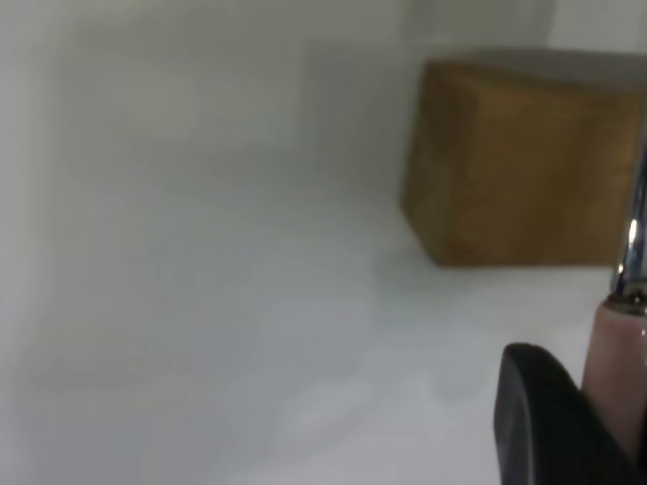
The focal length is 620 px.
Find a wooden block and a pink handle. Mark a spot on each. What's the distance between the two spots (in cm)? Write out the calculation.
Wooden block: at (516, 163), depth ≈ 11.4 cm
Pink handle: at (619, 375), depth ≈ 9.7 cm
Offset in the image plane ≈ 3.7 cm
Depth offset = 11.4 - 9.7 = 1.7 cm
Total distance = √(offset in the image plane² + depth offset²) = √(3.7² + 1.7²) = 4.1 cm
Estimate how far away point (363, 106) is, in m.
0.132
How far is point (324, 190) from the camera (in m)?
0.139
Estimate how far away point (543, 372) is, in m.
0.111
